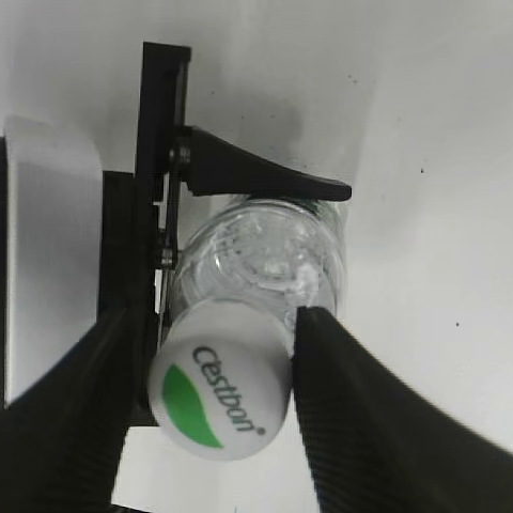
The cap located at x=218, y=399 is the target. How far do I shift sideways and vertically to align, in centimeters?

0.1 cm right, then 0.2 cm down

